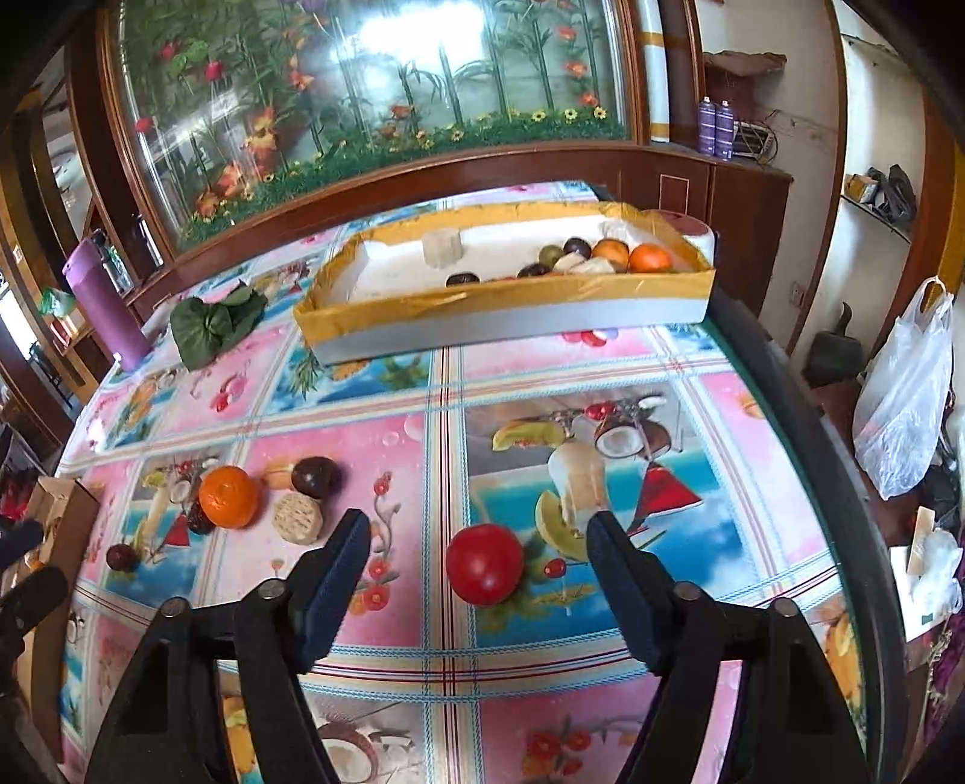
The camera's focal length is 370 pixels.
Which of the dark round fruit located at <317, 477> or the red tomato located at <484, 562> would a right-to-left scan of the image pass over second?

The dark round fruit.

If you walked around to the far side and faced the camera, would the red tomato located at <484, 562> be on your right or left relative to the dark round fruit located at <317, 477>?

Left.

